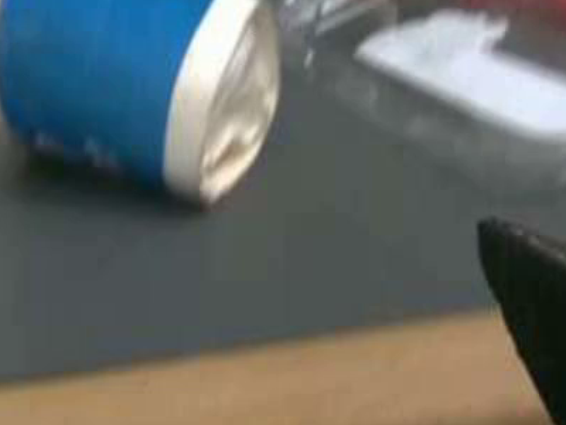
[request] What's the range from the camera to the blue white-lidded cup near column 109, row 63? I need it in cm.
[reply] It's about 23.9 cm away.
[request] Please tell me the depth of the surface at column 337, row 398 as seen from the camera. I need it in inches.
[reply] About 6.8 in from the camera.
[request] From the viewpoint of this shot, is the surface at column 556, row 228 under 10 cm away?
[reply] nope
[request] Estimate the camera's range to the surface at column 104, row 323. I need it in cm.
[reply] I'd say 20.2 cm.
